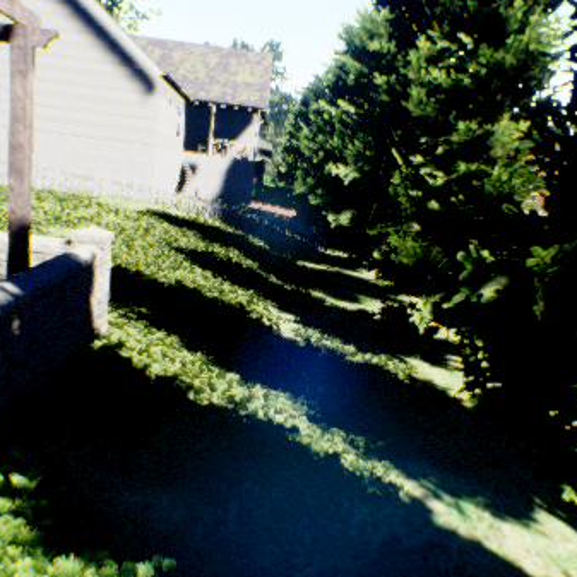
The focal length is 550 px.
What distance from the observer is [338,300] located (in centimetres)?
1618

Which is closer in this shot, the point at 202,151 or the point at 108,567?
the point at 108,567

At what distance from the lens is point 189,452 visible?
516 centimetres

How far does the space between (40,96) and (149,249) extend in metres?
15.3

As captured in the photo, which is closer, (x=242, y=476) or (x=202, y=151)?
(x=242, y=476)

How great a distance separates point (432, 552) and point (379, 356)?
6497 millimetres

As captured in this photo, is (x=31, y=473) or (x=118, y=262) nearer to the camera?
(x=31, y=473)

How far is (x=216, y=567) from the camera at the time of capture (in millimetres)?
3645

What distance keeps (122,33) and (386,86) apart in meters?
16.0

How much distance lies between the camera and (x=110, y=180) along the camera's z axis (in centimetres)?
2529

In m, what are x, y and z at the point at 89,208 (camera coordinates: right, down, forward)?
(-7.52, -3.07, 20.67)

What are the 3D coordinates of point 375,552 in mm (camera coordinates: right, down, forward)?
(687, 2078, 4338)

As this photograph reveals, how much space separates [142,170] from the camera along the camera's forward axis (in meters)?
27.1

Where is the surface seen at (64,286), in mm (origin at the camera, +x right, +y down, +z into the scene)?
(-2353, -24, 5726)

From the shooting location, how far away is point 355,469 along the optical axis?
19.1 feet

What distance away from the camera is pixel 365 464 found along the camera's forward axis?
5920 millimetres

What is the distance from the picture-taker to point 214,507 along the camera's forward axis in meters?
4.41

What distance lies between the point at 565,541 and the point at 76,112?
26.9 meters

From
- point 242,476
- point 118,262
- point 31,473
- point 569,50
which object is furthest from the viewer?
point 118,262

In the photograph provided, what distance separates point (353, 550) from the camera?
4427 millimetres

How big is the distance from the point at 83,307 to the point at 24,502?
3733 mm

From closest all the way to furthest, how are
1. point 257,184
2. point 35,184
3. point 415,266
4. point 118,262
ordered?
1. point 415,266
2. point 118,262
3. point 35,184
4. point 257,184

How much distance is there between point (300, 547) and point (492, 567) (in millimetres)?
1793
